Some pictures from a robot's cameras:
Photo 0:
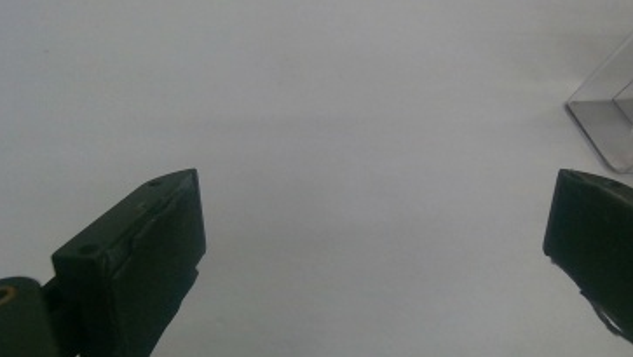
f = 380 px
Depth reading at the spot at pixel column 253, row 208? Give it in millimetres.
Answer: 169
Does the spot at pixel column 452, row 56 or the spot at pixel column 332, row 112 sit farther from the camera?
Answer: spot at pixel column 452, row 56
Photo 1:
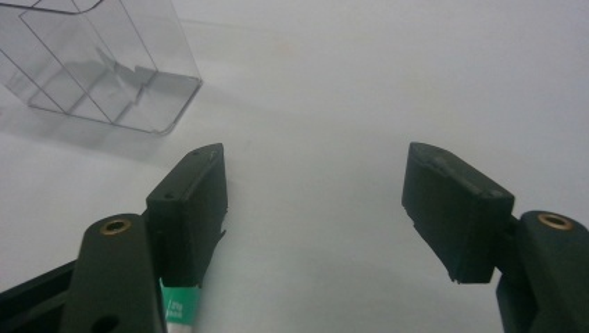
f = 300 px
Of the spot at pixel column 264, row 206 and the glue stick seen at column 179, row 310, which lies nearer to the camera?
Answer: glue stick seen at column 179, row 310
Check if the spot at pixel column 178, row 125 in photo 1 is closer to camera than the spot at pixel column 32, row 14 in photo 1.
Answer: No
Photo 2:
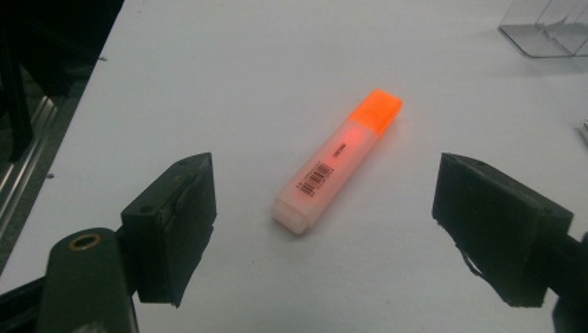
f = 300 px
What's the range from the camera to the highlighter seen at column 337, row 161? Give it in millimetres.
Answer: 175
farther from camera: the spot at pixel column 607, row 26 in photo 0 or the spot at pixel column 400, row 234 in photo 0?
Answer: spot at pixel column 607, row 26 in photo 0
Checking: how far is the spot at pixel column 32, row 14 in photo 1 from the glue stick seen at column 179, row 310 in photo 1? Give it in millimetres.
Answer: 148
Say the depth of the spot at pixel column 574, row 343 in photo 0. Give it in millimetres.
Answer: 154
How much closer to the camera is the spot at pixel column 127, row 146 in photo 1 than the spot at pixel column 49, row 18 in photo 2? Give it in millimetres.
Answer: 785
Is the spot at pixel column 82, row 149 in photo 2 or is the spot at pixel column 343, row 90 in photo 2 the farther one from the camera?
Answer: spot at pixel column 343, row 90 in photo 2
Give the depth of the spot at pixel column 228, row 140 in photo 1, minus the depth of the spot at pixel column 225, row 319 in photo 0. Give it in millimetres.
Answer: 55
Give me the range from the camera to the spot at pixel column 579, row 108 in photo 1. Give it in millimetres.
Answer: 195
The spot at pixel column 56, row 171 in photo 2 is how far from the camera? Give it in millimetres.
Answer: 183
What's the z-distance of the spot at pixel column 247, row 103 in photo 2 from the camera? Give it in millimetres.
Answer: 226
